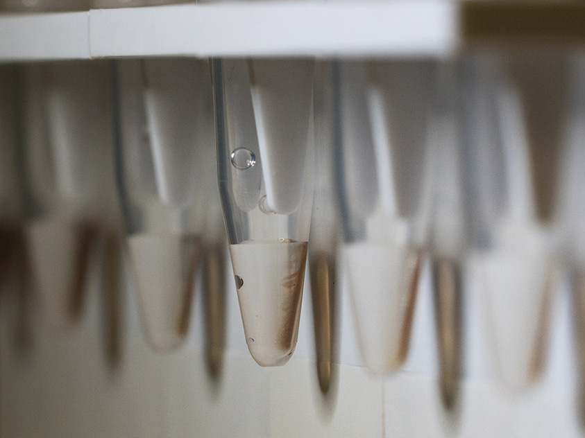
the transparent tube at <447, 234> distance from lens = 10.9 centimeters
